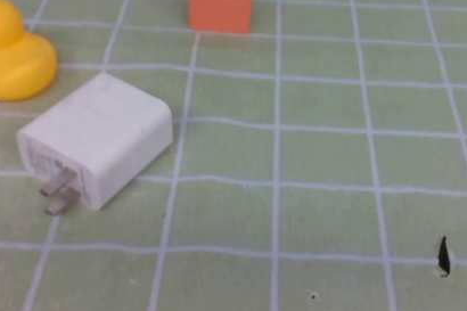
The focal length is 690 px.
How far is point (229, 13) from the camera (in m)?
0.416
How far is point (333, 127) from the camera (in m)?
0.371
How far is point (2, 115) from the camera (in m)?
0.358
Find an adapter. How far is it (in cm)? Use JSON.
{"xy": [98, 138], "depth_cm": 30.9}
